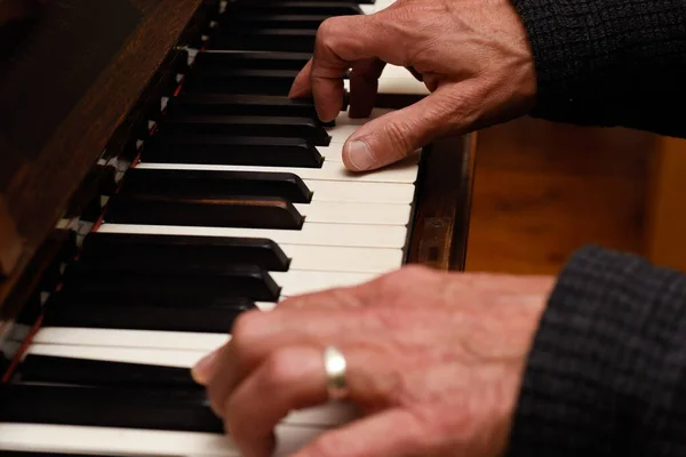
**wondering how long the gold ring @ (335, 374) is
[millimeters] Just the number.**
19

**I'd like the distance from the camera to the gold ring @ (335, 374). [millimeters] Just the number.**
491

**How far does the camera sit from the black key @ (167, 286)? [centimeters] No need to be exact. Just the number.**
58

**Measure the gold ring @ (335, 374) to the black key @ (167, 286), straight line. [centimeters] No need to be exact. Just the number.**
12

